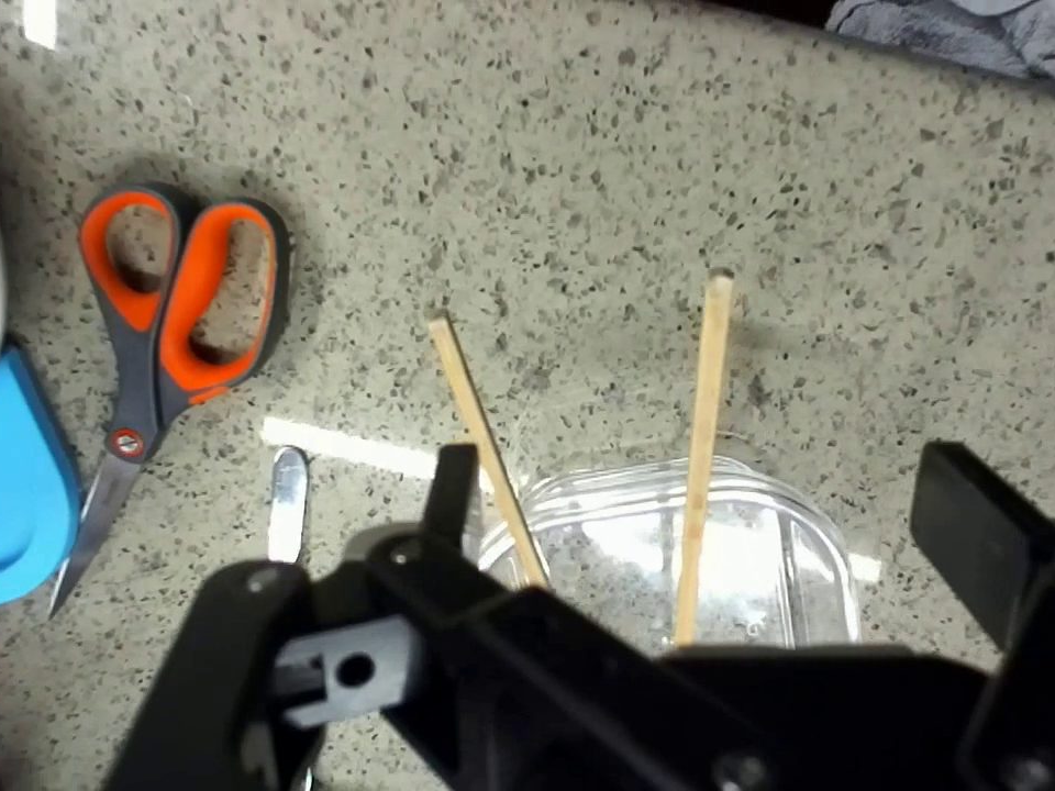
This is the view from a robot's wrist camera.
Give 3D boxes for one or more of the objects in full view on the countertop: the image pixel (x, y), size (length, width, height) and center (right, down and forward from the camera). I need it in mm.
1. orange and gray scissors: [162, 375], [181, 72, 17], [-136, 9, 312] mm

